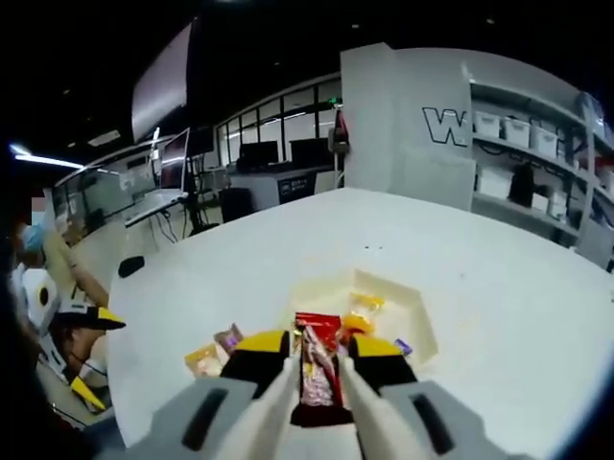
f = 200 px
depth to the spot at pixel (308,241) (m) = 0.512
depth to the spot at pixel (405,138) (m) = 2.088
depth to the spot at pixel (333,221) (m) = 0.638
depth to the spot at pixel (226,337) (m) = 0.224
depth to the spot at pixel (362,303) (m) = 0.269
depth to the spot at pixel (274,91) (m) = 3.137
